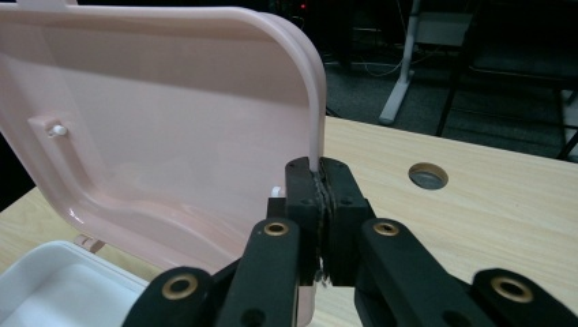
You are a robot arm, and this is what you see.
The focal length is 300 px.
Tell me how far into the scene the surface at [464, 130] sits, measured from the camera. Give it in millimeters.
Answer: 1389 millimeters
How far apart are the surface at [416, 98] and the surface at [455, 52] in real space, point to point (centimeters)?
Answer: 55 centimeters
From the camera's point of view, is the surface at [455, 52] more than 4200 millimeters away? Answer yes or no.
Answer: No
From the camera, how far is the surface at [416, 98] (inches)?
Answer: 63 inches
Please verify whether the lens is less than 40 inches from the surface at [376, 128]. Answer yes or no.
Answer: Yes
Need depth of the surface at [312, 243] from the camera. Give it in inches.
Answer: 3 inches
